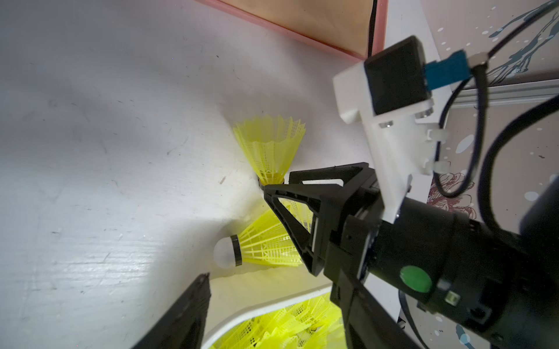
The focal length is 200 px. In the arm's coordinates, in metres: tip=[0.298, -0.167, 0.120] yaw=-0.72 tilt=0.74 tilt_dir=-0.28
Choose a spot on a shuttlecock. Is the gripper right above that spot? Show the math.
Shuttlecock: pixel (263, 245)
Spot straight below the gripper: (202, 215)
Gap right in the image ≈ 0.041 m
Gap up in the image ≈ -0.028 m
Image right, in the arm's axes = (cos(yaw), sin(yaw)) = (cos(-0.72), sin(-0.72)) = (0.752, -0.659)
Image up, in the arm's axes = (-sin(yaw), cos(yaw)) = (0.659, 0.752)
Move = gap right · image right + gap up · image up = 0.041 · (0.752, -0.659) + (-0.028) · (0.659, 0.752) = (0.012, -0.048) m
Goal = tip + move = (0.298, -0.167) + (0.012, -0.048) = (0.310, -0.215) m
Length of the move = √(0.012² + (-0.048)²) = 0.049 m
Lined up (within 0.02 m)? 0.049 ≥ 0.02, so no
